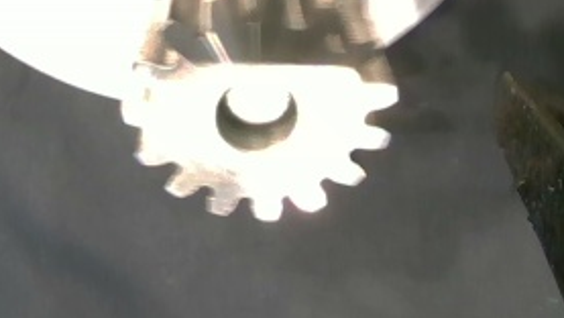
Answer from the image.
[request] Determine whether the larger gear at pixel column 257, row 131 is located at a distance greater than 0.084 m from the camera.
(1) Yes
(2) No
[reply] 1
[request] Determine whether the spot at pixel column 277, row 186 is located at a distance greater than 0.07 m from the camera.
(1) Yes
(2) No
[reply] 1
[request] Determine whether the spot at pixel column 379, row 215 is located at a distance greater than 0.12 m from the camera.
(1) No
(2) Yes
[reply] 2
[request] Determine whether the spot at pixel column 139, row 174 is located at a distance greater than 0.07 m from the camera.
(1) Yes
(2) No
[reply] 1
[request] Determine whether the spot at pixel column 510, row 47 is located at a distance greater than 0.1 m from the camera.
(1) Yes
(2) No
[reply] 1
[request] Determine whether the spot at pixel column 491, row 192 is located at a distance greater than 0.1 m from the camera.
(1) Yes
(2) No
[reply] 1
